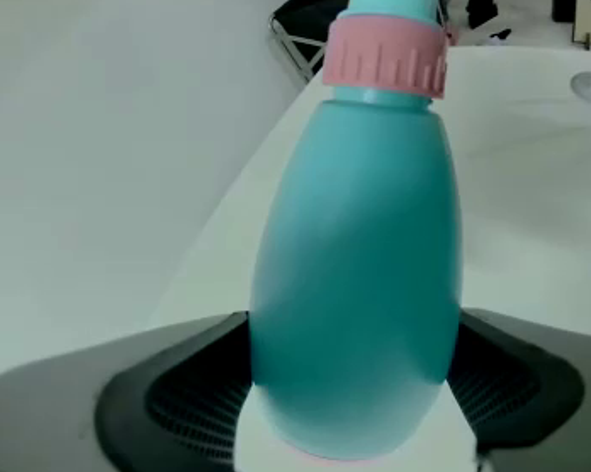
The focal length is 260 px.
I'd like the distance from the camera to the spot at (413, 282).

Approx. 0.058 meters

Any idea how far the spot at (223, 189) is from the pink collar seen at (384, 60)?

Approx. 1.167 meters

I want to know how far the spot at (281, 367) is from the camera.

Approx. 0.077 meters

How far is the pink collar seen at (384, 60) from me, looking through this camera?

Approx. 0.048 meters

quick q: the spot at (313, 376) farther from cam than the spot at (301, 70)? Answer yes or no.

No

What's the camera depth reading for the spot at (128, 50)?

Approx. 0.694 meters

Could you estimate how far the spot at (223, 189) is from the camera?

Approx. 1.150 meters

what is distance of the spot at (299, 387) to the camera

Approx. 0.076 meters

